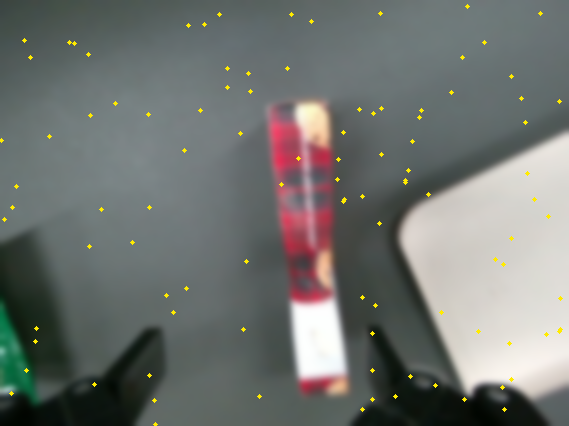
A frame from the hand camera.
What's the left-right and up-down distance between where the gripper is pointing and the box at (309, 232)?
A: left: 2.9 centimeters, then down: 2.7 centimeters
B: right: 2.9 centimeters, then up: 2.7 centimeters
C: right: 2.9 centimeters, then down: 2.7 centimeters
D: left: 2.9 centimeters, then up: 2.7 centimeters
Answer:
B
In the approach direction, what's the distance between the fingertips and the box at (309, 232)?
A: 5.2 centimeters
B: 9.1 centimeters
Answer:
B
